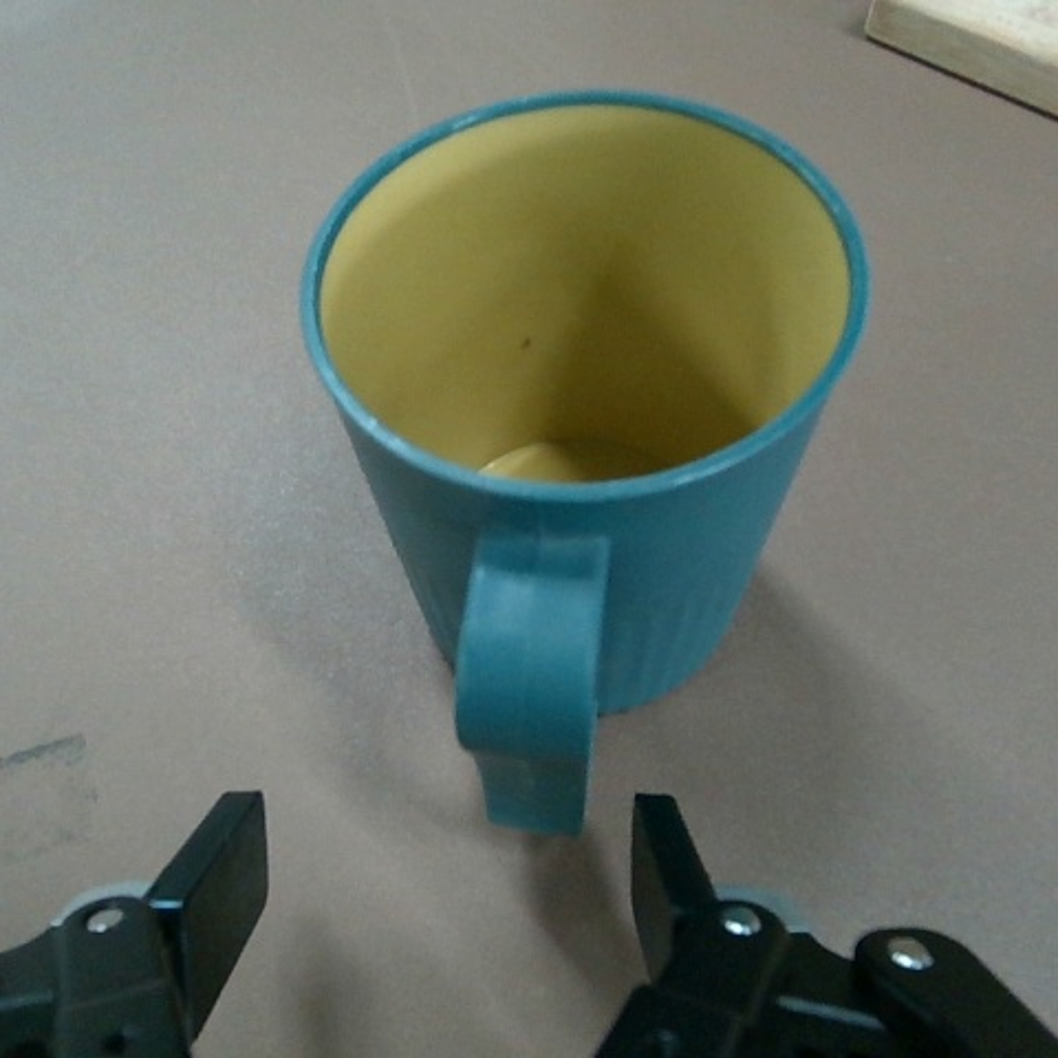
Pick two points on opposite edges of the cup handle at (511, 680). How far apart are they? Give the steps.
Actual span ≈ 1.8 cm
Edges: (454, 676), (597, 687)
Span in pixels = √((597 − 454)² + (687 − 676)²) = 143 px
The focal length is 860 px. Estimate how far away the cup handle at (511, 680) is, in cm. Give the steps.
Distance = focal length × actual span ÷ span in pixels = 860 × 1.8 ÷ 143 = 10.8 cm
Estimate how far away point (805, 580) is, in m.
0.203
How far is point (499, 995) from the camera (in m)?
0.163
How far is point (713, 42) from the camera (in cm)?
31.5
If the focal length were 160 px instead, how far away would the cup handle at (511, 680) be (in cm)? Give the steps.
Distance = focal length × actual span ÷ span in pixels = 160 × 1.8 ÷ 143 = 2.0 cm
